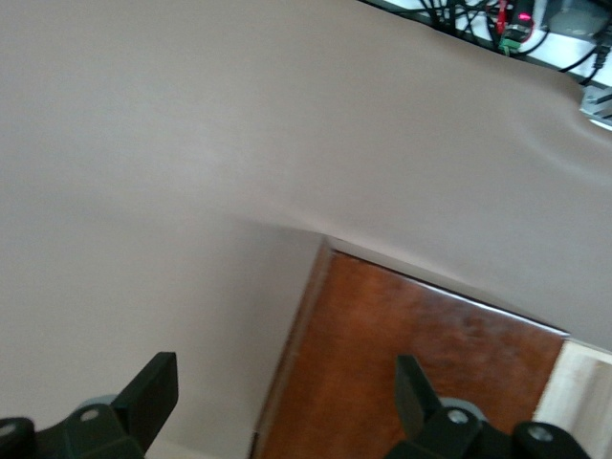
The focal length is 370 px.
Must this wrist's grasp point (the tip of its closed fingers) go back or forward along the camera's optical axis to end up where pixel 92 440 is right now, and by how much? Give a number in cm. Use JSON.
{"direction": "back", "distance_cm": 7.1}

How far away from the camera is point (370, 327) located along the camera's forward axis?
0.374m

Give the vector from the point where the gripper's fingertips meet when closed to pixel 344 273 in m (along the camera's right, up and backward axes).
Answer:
(0.046, 0.022, -0.206)

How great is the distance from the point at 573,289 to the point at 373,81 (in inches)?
17.97

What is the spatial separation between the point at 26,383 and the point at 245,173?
495mm

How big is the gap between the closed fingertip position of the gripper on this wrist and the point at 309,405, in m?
0.244

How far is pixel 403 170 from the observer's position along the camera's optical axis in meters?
0.574

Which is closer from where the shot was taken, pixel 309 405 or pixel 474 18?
pixel 309 405

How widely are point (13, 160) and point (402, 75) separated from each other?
61.9 cm

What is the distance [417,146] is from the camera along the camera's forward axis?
572 mm

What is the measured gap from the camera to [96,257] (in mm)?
585

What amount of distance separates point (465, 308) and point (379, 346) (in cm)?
9.5

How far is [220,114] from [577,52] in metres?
0.555

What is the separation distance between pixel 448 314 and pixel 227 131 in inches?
16.12

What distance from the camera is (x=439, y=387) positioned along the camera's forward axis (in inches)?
14.92

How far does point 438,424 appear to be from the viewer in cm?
10.2

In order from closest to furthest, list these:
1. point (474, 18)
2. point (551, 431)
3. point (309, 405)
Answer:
point (551, 431) < point (309, 405) < point (474, 18)

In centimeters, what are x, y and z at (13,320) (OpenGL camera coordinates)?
(-47.5, -14.0, -59.2)

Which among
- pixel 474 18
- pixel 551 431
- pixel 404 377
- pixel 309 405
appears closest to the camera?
pixel 551 431

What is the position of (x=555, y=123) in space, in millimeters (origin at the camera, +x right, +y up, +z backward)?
(381, 170, -569)

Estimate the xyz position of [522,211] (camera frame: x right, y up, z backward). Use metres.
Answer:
(0.335, 0.034, -0.578)

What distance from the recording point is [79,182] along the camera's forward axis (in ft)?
1.894

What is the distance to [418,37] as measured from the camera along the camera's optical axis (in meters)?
0.562

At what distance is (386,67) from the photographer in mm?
565

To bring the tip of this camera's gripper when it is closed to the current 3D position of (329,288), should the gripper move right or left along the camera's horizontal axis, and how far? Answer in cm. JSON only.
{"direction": "right", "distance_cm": 3.1}

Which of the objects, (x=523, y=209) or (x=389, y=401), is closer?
(x=389, y=401)

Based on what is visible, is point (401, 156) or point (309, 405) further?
point (401, 156)
